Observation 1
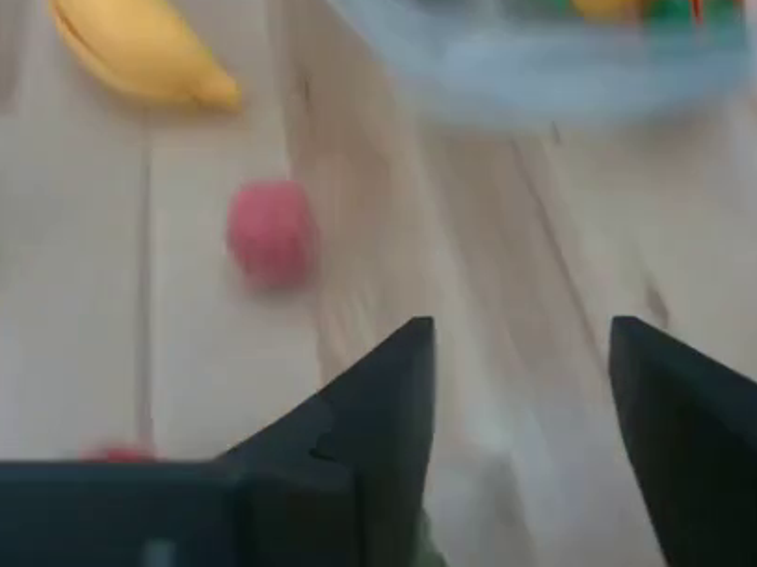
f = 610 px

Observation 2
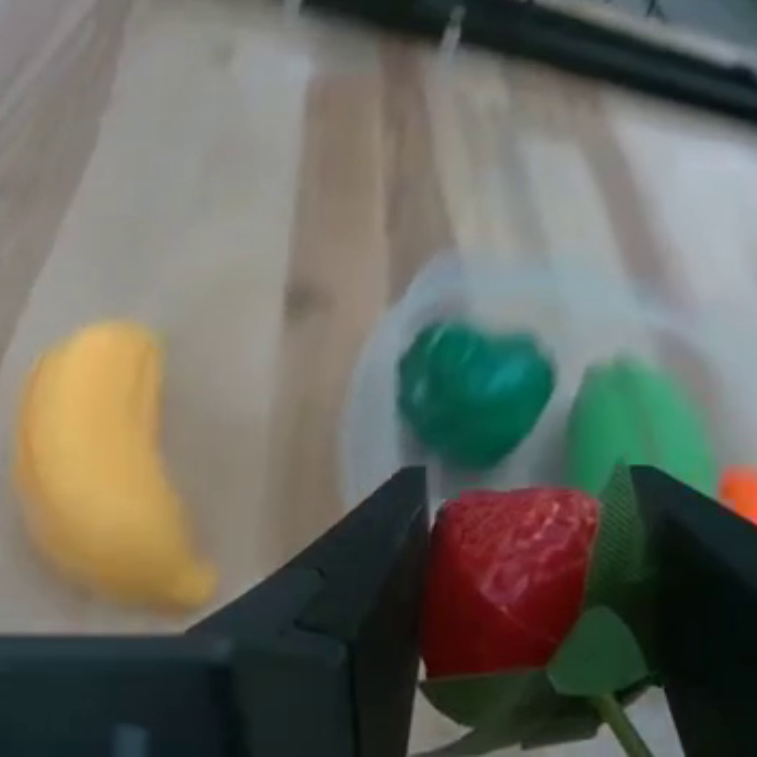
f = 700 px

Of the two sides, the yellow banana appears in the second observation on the left.
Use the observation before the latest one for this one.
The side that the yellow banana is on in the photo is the left.
